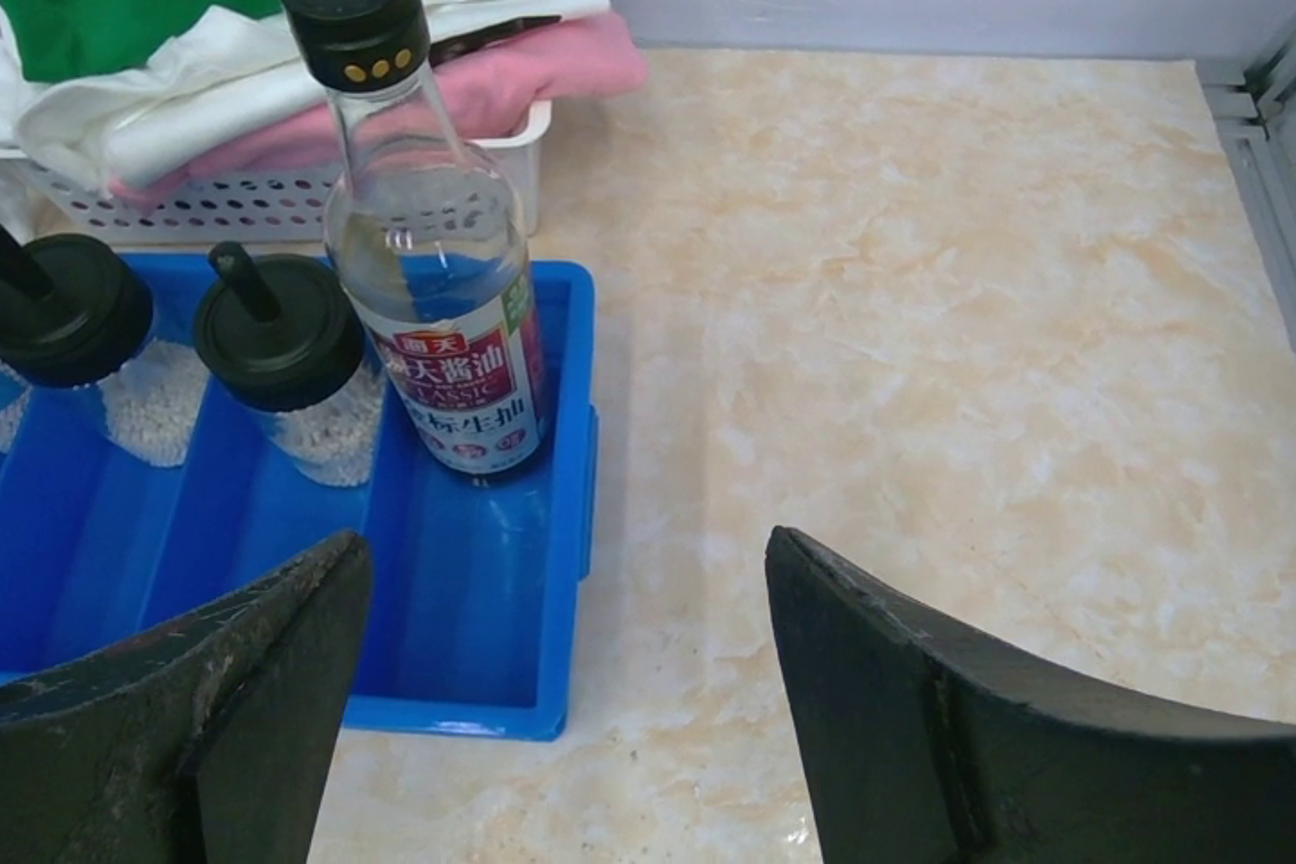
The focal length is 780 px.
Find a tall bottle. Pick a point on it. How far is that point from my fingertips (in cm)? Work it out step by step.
Where the fingertips would meet: at (568, 544), depth ≈ 14.9 cm
Tall bottle: at (422, 215), depth ≈ 22.8 cm
Ahead = object depth - fingertip depth = 22.8 - 14.9 = 7.9 cm
Right of the fingertips ≈ -4.5 cm
Down from the fingertips ≈ -8.6 cm
Total distance = √(ahead² + right² + down²) = √(7.9² + (-4.5)² + (-8.6)²) = 12.5 cm
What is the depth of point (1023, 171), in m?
0.467
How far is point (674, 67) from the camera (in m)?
0.516
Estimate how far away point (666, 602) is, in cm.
36.7
